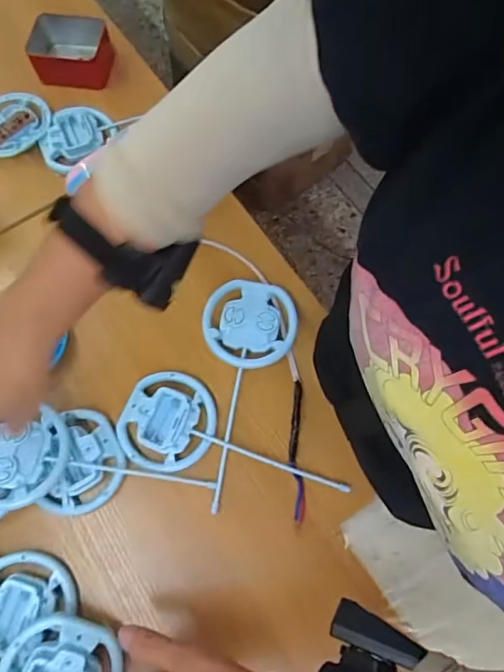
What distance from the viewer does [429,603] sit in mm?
460

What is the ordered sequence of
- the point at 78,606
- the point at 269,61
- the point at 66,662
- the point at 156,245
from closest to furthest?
the point at 269,61 → the point at 156,245 → the point at 66,662 → the point at 78,606

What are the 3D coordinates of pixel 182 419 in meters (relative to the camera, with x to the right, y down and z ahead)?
(-0.072, 0.086, 0.498)

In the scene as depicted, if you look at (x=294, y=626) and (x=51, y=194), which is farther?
(x=51, y=194)

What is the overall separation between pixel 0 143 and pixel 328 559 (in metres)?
0.62

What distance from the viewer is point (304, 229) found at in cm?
139.6

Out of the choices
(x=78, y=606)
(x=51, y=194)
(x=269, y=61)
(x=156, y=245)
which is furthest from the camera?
(x=51, y=194)

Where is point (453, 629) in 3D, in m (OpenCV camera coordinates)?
(0.186, 0.271, 0.451)

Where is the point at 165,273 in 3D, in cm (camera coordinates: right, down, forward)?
(-6.6, -4.8, 36.1)

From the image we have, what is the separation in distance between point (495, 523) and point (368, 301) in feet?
0.35

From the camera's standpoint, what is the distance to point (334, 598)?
0.48 meters

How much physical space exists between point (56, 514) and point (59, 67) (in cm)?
55.1

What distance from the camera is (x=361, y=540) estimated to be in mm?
486

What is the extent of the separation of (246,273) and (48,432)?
27.6cm

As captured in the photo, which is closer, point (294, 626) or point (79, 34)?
point (294, 626)

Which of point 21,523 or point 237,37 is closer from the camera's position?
point 237,37

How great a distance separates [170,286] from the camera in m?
0.38

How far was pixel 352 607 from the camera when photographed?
0.38 m

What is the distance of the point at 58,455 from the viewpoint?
1.569 feet

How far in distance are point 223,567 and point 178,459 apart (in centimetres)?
11.7

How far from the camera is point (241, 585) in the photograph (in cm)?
49.1

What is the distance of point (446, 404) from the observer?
0.20 m

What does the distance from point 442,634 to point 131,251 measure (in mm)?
442
